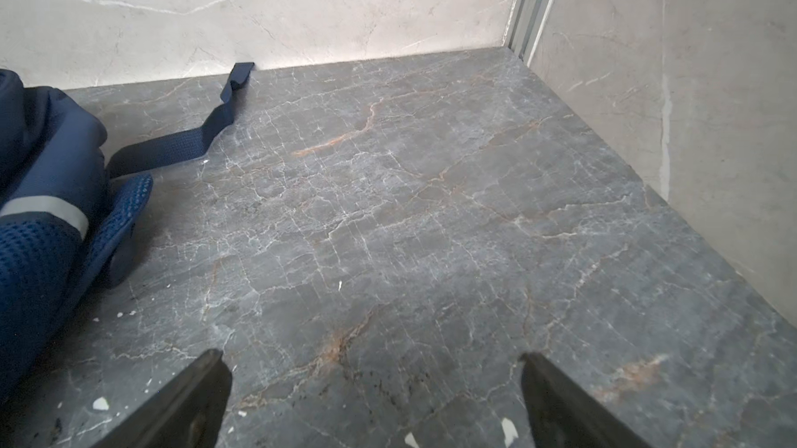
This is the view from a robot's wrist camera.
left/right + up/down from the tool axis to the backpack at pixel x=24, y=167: left 21.5 cm and up 2.1 cm
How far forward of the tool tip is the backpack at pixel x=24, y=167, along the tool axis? 10.3 cm
